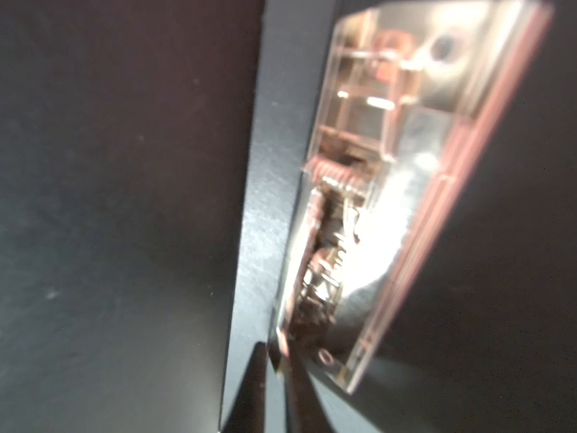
**Which of these two is further from the camera: the point at (386,239), the point at (269,262)?
a: the point at (386,239)
b: the point at (269,262)**
b

**Check whether the distance from the camera to the point at (286,397) exceeds 100 mm.
a: Yes
b: No**
b

**Give the depth of the point at (320,237) relative to the camera.
a: 81 mm
b: 40 mm
c: 164 mm**
a

**distance camera the point at (407,227)
a: 33 mm
b: 17 mm
c: 9 mm
d: 65 mm**
d

